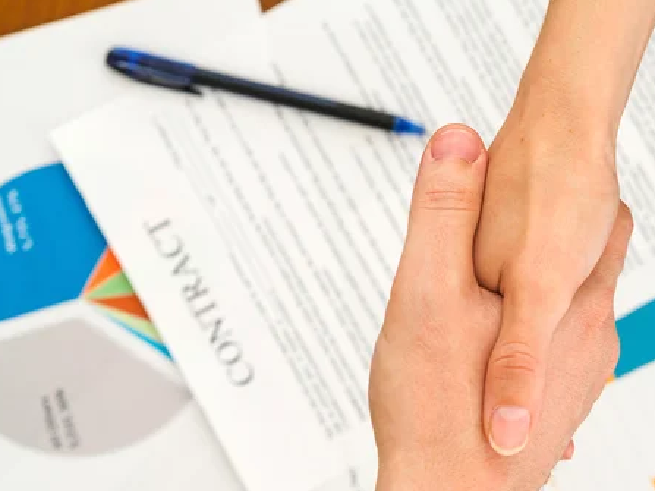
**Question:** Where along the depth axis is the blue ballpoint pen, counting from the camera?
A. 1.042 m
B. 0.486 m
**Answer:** B

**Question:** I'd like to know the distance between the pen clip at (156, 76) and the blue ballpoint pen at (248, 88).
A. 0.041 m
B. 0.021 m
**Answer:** A

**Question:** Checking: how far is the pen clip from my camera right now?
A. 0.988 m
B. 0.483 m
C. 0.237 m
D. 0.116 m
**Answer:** B

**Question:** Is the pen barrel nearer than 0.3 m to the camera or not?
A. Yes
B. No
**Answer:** B

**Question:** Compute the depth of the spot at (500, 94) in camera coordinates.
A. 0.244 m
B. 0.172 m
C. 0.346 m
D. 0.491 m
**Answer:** D

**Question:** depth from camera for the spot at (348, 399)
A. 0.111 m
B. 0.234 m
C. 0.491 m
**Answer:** C

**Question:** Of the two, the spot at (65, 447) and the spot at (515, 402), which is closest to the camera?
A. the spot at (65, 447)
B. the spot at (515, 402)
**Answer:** B

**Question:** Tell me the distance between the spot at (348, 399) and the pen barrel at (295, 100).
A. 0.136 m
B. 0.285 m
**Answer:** A

